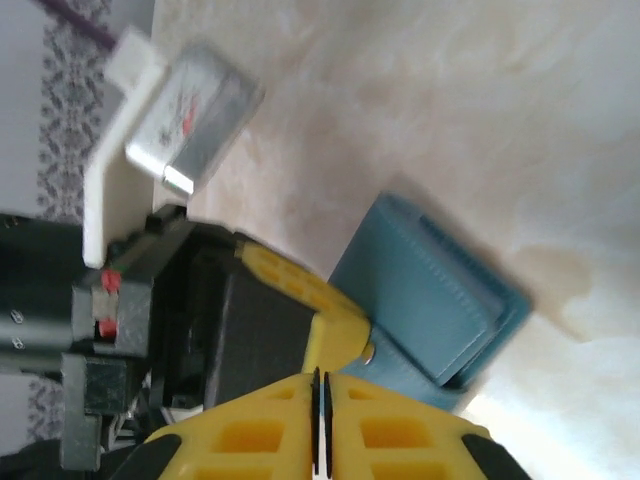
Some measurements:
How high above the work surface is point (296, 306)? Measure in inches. 2.5 inches
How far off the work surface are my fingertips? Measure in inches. 3.3 inches
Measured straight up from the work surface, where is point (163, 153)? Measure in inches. 4.2 inches
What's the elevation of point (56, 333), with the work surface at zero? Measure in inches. 5.1 inches
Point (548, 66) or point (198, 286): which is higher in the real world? point (198, 286)
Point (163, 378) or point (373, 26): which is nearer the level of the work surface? point (373, 26)
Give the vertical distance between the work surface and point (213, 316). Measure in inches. 3.3 inches
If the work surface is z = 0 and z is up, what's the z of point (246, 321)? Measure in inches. 3.0 inches
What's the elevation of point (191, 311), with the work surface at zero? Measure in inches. 3.6 inches
